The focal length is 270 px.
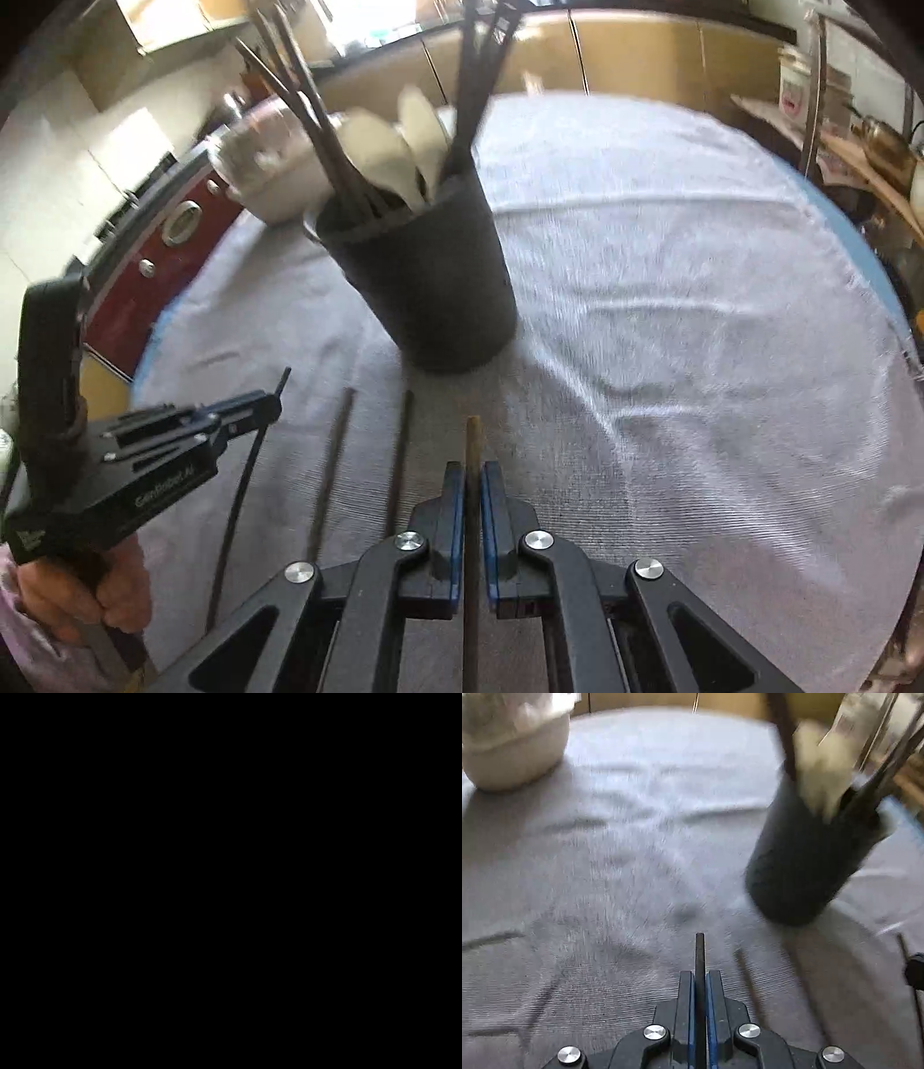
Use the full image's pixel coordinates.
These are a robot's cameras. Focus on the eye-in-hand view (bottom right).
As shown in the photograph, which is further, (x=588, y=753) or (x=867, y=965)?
(x=588, y=753)

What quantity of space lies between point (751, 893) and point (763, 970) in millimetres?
60

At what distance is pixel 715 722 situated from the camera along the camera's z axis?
486 millimetres

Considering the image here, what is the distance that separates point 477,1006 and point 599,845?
168 millimetres

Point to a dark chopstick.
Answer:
[699,955]

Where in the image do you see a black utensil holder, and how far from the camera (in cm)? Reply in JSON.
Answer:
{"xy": [806, 865], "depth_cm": 15.6}

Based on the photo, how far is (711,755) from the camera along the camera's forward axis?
0.374 meters

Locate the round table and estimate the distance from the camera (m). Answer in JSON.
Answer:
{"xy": [562, 870], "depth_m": 0.212}

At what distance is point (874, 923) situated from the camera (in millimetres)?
216

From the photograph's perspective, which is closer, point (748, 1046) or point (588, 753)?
point (748, 1046)

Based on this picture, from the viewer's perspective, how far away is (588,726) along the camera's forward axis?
16.97 inches

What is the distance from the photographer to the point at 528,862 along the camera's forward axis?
0.701 ft

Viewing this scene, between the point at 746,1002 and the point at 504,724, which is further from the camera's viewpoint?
the point at 504,724

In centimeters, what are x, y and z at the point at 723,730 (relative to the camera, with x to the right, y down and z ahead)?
(5.7, -28.9, 46.2)

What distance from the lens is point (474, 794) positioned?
0.280m

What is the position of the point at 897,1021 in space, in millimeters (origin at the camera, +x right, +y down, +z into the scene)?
(171, 110, 156)

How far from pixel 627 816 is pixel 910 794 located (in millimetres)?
783

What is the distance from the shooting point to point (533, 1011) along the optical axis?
0.138 meters

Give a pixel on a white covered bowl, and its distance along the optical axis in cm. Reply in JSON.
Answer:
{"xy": [509, 732], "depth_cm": 21.6}

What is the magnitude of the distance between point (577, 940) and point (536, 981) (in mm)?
42

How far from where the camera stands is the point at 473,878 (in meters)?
0.195
